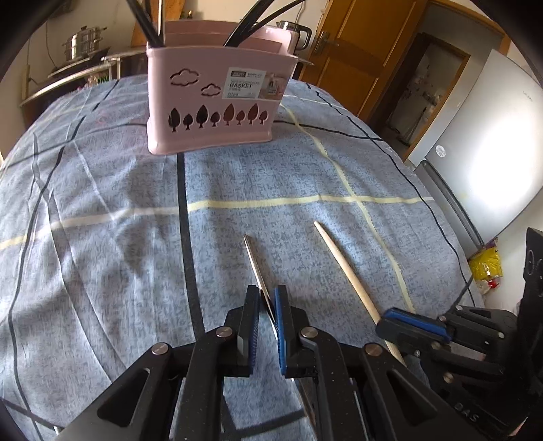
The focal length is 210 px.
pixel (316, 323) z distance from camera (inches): 5.0
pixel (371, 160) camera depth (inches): 11.0
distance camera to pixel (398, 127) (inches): 106.5
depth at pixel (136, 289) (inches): 4.2
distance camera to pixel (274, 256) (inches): 5.8
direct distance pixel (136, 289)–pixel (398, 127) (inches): 156.3
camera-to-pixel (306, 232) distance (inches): 6.6
